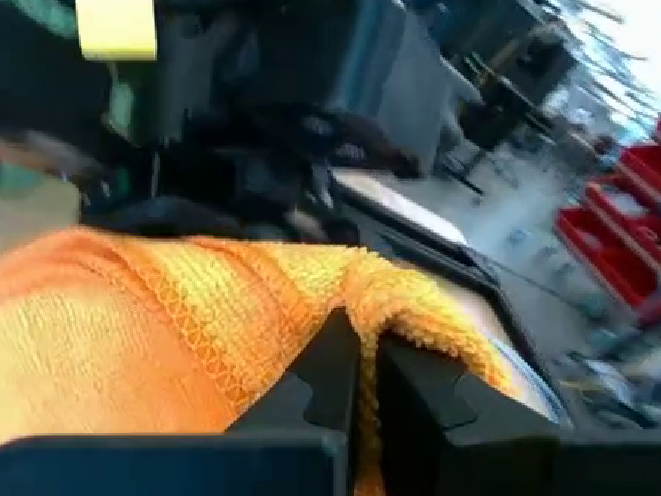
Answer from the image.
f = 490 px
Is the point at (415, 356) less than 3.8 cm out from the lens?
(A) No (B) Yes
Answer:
A
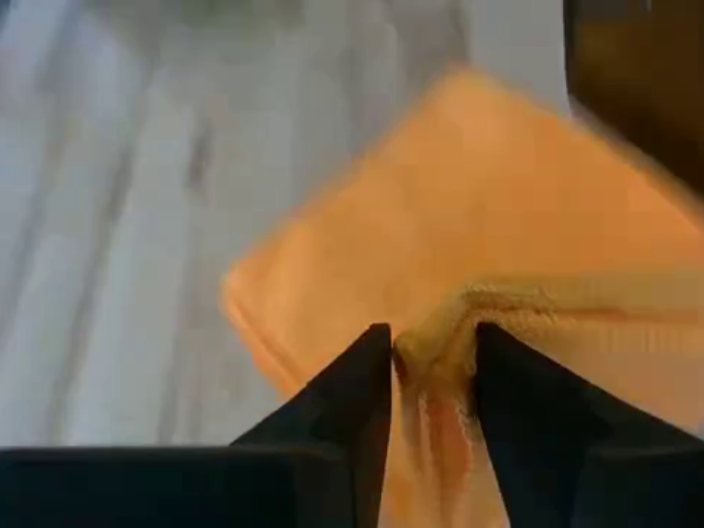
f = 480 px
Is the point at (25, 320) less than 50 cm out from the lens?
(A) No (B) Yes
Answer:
B
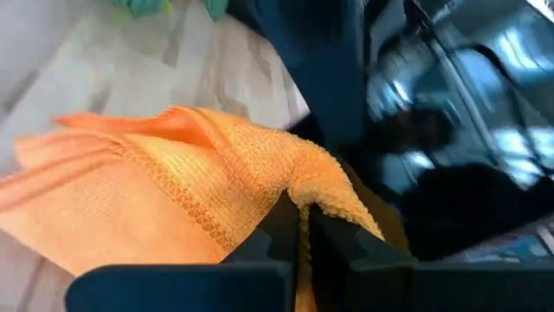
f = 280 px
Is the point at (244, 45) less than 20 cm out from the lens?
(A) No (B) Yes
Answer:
A
